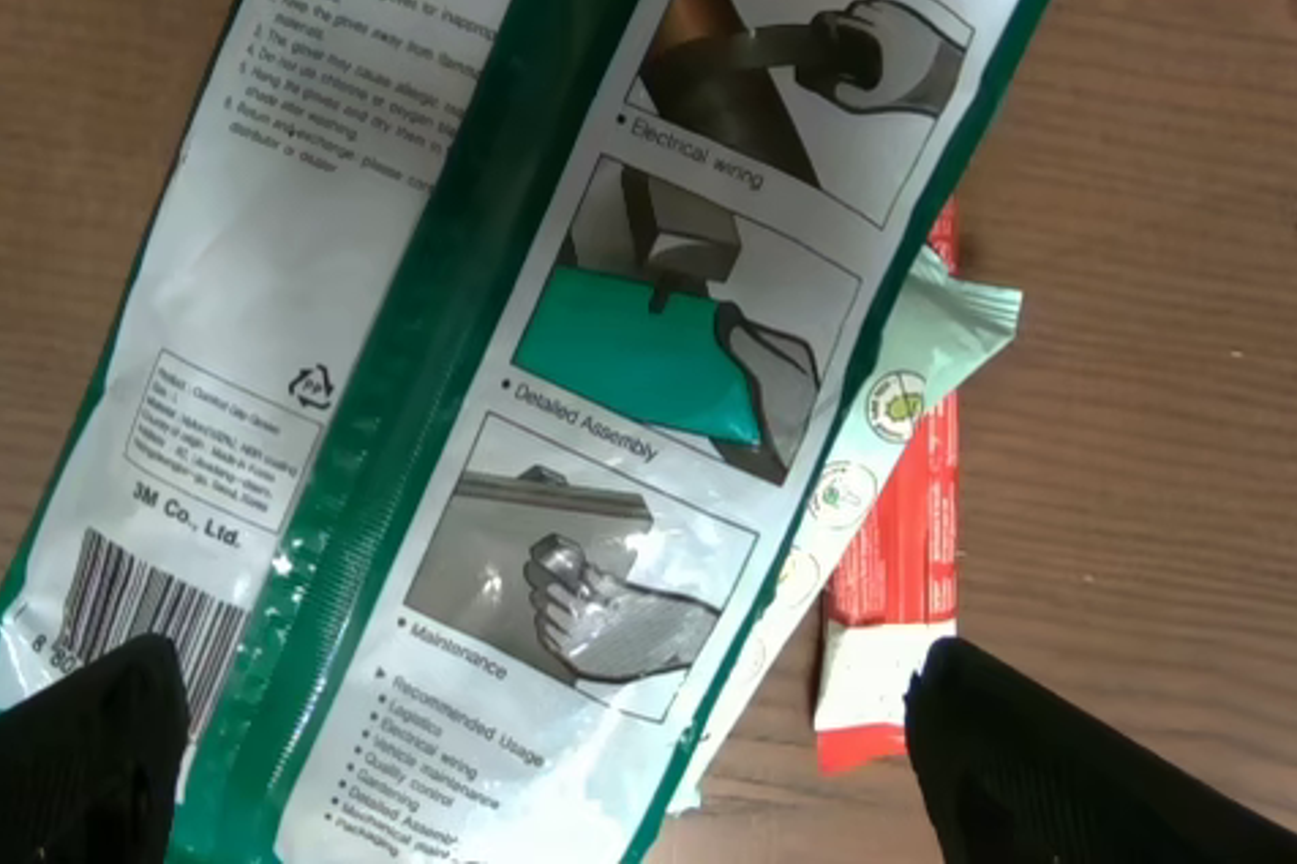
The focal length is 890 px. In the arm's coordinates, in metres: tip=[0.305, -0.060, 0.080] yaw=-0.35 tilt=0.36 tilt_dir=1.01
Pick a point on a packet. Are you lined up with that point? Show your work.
Packet: pixel (464, 412)
Going straight down, the gripper lands at: (508, 536)
Offset right in the image ≈ -0.007 m
Offset up in the image ≈ 0.021 m
Image right, in the arm's axes = (cos(yaw), sin(yaw)) = (cos(-0.35), sin(-0.35)) = (0.939, -0.343)
Image up, in the arm's axes = (-sin(yaw), cos(yaw)) = (0.343, 0.939)
Move = offset right × image right + offset up × image up = -0.007 × (0.939, -0.343) + 0.021 × (0.343, 0.939) = (0.001, 0.022) m
Target = tip + move = (0.305, -0.060) + (0.001, 0.022) = (0.306, -0.038) m
Length of the move = √(0.001² + 0.022²) = 0.022 m
Lined up (within 0.02 m)? 0.022 ≥ 0.02, so no
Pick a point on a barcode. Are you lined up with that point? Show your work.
Barcode: pixel (126, 603)
Going straight down, the gripper lands at: (508, 536)
Offset right in the image ≈ -0.070 m
Offset up in the image ≈ -0.017 m
Image right, in the arm's axes = (cos(yaw), sin(yaw)) = (cos(-0.35), sin(-0.35)) = (0.939, -0.343)
Image up, in the arm's axes = (-sin(yaw), cos(yaw)) = (0.343, 0.939)
Move = offset right × image right + offset up × image up = -0.070 × (0.939, -0.343) + (-0.017) × (0.343, 0.939) = (-0.072, 0.008) m
Target = tip + move = (0.305, -0.060) + (-0.072, 0.008) = (0.233, -0.052) m
Length of the move = √((-0.072)² + 0.008²) = 0.072 m
Lined up (within 0.02 m)? 0.072 ≥ 0.02, so no
